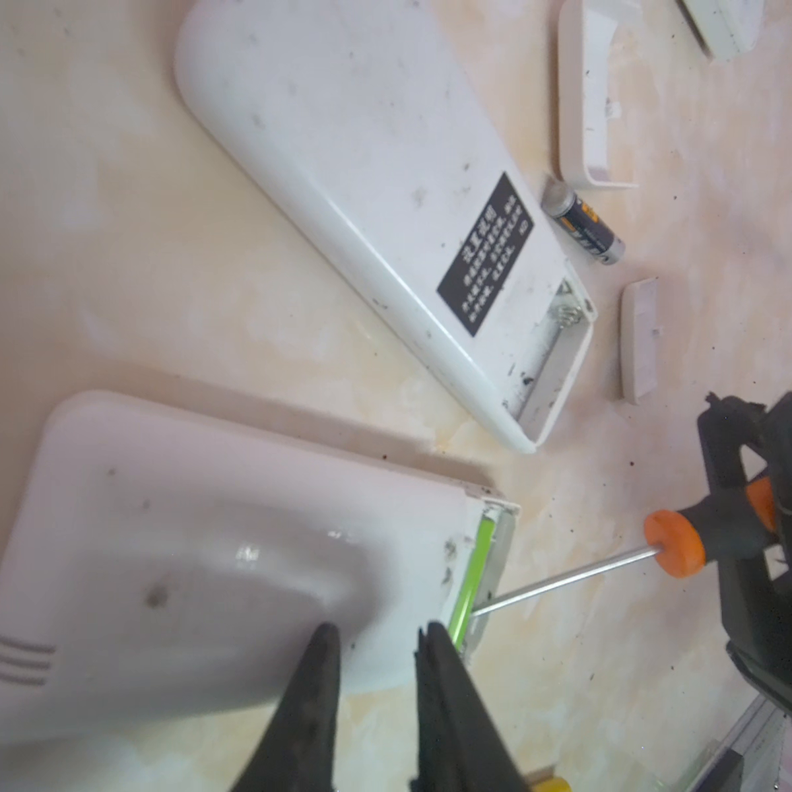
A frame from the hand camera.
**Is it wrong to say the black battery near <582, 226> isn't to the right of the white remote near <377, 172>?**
Yes.

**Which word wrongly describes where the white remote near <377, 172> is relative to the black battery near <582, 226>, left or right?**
Right.

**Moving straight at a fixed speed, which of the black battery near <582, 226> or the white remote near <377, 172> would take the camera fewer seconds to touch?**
The white remote.

